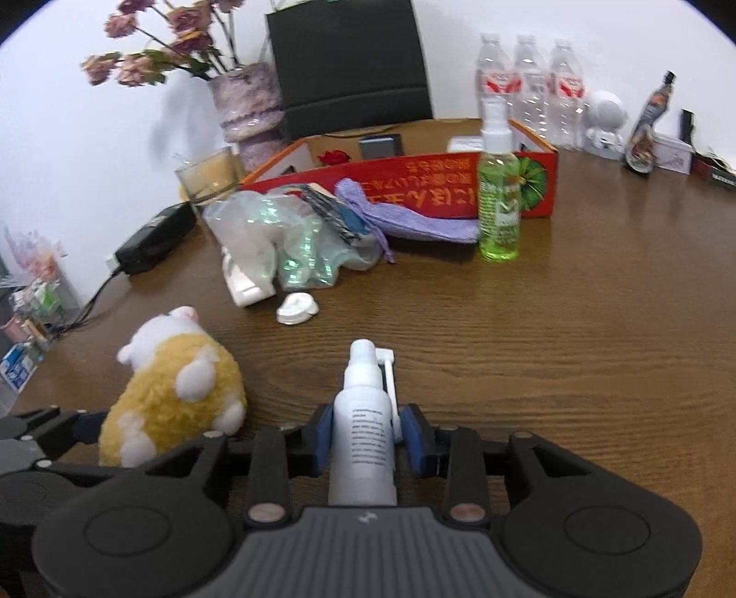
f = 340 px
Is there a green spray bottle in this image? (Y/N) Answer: Y
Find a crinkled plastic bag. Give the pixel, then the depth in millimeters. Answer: column 285, row 235, 231 mm
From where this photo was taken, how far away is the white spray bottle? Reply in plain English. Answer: About 120 mm.
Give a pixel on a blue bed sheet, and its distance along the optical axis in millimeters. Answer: I don't see any blue bed sheet in this image.
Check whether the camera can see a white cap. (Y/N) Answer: Y
